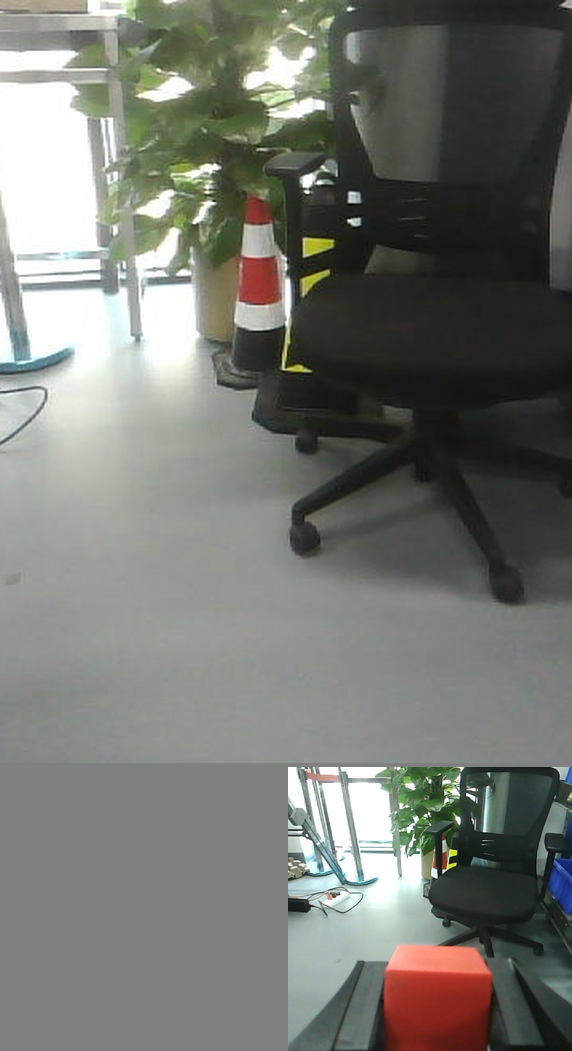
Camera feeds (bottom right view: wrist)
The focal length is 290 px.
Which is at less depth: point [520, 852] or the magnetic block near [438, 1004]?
the magnetic block near [438, 1004]
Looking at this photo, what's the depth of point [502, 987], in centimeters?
about 8.7 cm
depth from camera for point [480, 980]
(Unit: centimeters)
about 8.4 cm
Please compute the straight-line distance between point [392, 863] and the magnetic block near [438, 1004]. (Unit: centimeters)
about 277.6 cm
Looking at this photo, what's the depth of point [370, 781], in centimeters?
about 220.3 cm
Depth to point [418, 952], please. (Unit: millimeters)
about 94 mm
